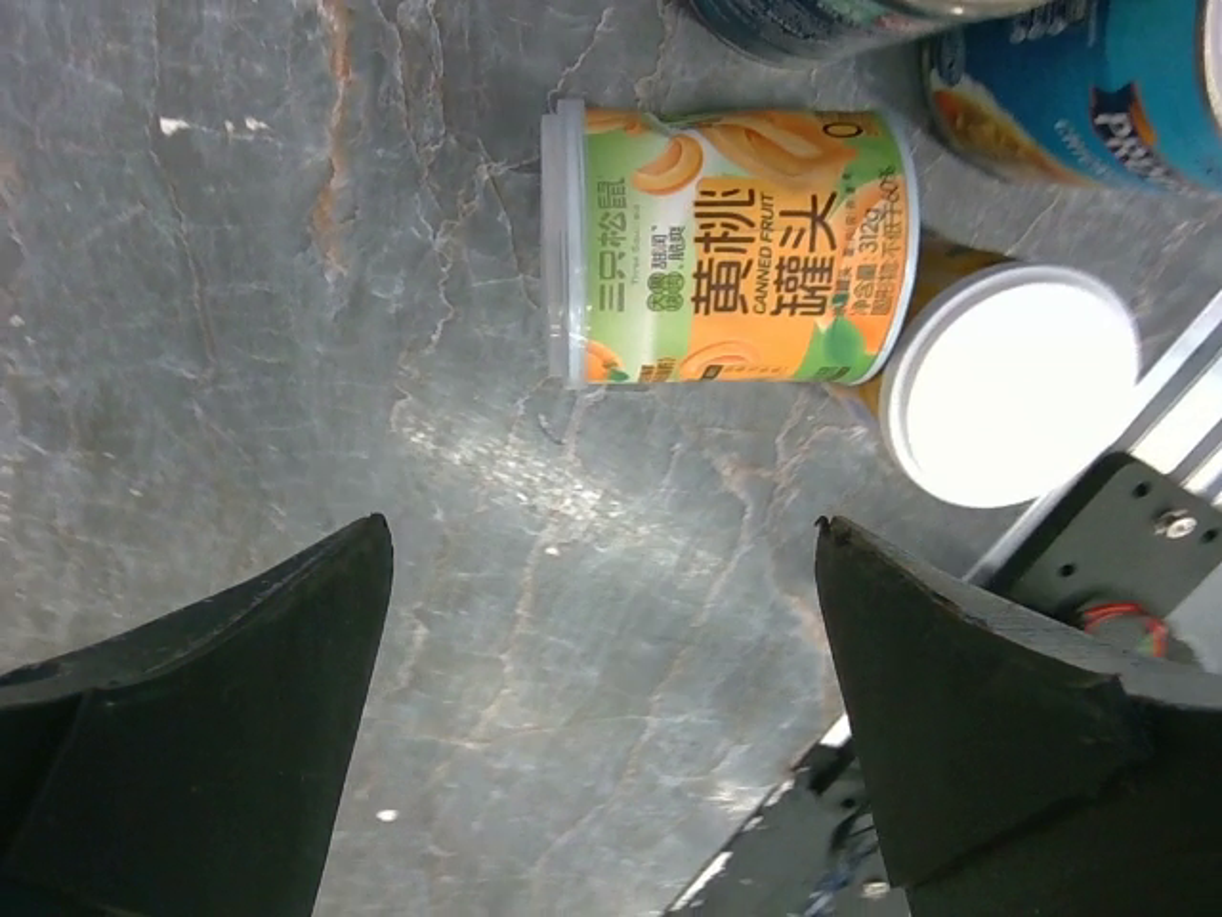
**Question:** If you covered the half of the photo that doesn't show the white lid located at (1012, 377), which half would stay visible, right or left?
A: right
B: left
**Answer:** A

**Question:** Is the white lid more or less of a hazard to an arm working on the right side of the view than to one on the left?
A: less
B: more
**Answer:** B

